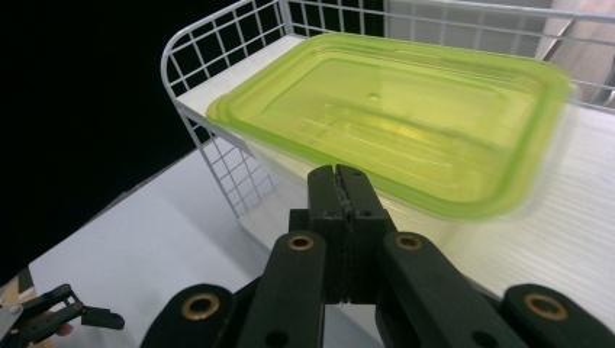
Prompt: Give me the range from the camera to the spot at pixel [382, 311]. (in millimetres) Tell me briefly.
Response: Along the camera's viewing axis, the spot at pixel [382, 311] is 75 mm out.

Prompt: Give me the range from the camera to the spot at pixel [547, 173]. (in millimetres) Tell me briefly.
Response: Along the camera's viewing axis, the spot at pixel [547, 173] is 166 mm out.

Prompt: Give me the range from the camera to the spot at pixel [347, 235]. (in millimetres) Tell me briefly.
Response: Along the camera's viewing axis, the spot at pixel [347, 235] is 80 mm out.

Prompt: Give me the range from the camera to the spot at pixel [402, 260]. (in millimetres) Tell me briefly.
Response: Along the camera's viewing axis, the spot at pixel [402, 260] is 65 mm out.

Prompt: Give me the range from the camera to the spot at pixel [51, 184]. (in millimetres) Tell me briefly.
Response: Along the camera's viewing axis, the spot at pixel [51, 184] is 762 mm out.

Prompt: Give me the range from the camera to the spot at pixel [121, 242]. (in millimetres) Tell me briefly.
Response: Along the camera's viewing axis, the spot at pixel [121, 242] is 452 mm out.

